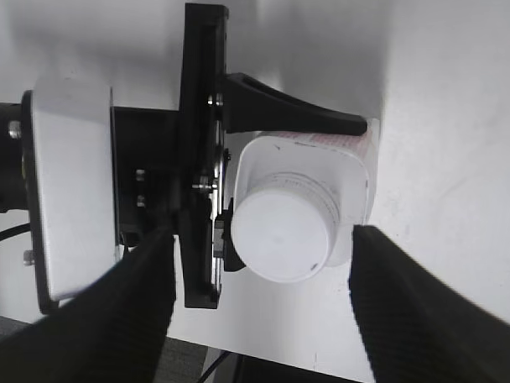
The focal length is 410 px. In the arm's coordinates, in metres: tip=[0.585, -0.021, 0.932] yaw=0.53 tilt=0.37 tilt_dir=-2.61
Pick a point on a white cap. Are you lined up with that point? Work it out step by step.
White cap: pixel (283, 224)
Where the gripper would land: (295, 206)
Offset right in the picture ≈ -0.004 m
Offset up in the picture ≈ -0.007 m
Picture right, in the arm's axes = (cos(yaw), sin(yaw)) = (cos(0.53), sin(0.53)) = (0.863, 0.506)
Picture up, in the arm's axes = (-sin(yaw), cos(yaw)) = (-0.506, 0.863)
Move = offset right × picture right + offset up × picture up = -0.004 × (0.863, 0.506) + (-0.007) × (-0.506, 0.863) = (0.000, -0.008) m
Target = tip + move = (0.585, -0.021) + (0.000, -0.008) = (0.585, -0.029) m
Length of the move = √(0.000² + (-0.008)²) = 0.008 m
Lined up (within 0.02 m)? 0.008 < 0.02, so yes
